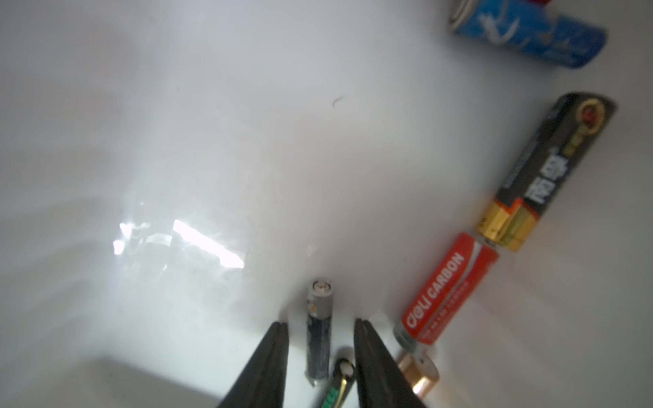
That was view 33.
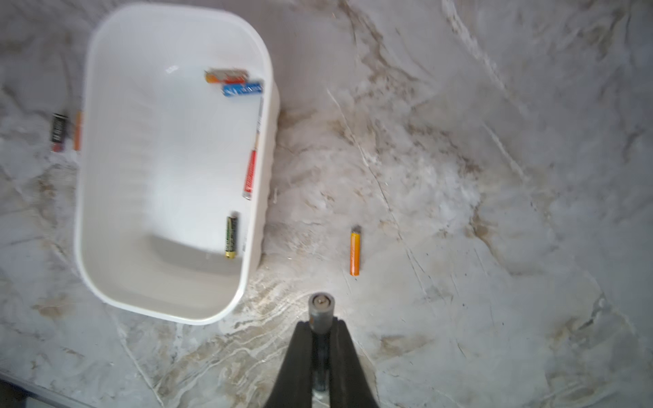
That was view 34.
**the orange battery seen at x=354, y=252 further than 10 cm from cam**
Yes.

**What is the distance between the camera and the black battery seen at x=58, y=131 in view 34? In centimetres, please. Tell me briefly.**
Approximately 26.7 cm.

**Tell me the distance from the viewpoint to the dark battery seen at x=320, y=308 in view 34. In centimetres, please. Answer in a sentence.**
The depth is 9.0 cm.

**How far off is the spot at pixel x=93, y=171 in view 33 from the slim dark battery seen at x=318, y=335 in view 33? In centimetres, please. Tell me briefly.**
About 9.5 cm, straight-line.

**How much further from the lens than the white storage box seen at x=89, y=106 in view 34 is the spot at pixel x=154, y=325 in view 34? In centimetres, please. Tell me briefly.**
About 8.1 cm.

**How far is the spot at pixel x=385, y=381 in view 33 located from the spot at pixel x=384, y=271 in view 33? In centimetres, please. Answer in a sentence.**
That's roughly 3.7 cm.

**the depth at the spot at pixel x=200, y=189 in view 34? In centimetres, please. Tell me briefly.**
Somewhere near 25.8 cm.

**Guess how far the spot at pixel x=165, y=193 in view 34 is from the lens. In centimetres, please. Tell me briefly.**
Maybe 26.3 cm.

